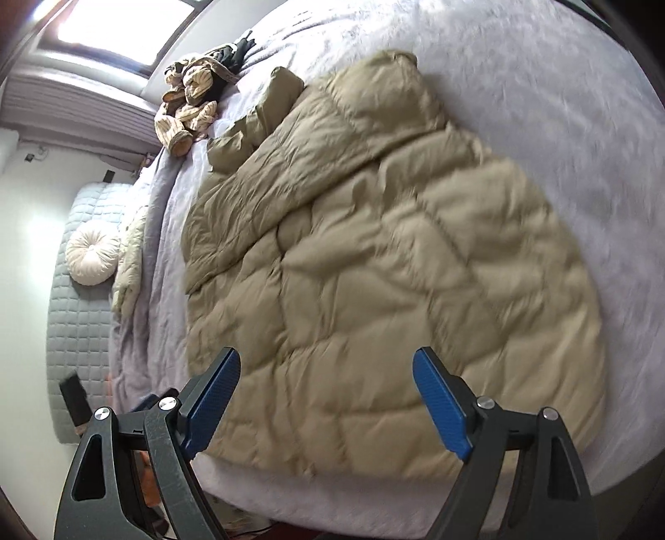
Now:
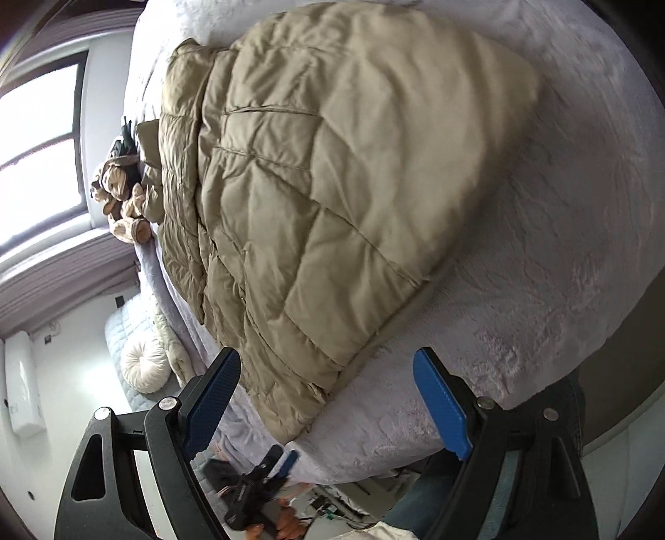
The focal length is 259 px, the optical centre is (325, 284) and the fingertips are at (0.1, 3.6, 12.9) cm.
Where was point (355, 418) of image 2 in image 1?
[315, 493]
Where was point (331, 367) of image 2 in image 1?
[340, 466]
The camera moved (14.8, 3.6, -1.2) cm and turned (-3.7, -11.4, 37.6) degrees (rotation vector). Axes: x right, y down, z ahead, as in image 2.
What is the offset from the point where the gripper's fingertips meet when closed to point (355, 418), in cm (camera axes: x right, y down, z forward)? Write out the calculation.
Match in image 1: (315, 493)
Lens distortion: too large to triangulate
Depth by eye: about 24.0 cm
Right of the camera: about 3.1 cm
Down from the camera: about 13.9 cm
From the fingertips = (right, down, depth) - fingertips = (3.1, 13.9, 24.0) - (0.1, 3.6, 12.9) = (3.0, 10.3, 11.1) cm
Would the fingertips close on that exact spot? no
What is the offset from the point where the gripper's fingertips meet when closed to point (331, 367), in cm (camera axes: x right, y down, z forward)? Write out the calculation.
Match in image 1: (340, 466)
Lens distortion: too large to triangulate
Depth by eye: about 18.3 cm
Right of the camera: about 0.4 cm
Down from the camera: about 6.2 cm
From the fingertips = (right, down, depth) - fingertips = (0.4, 6.2, 18.3) - (0.1, 3.6, 12.9) = (0.3, 2.6, 5.4) cm
Would the fingertips close on that exact spot? no
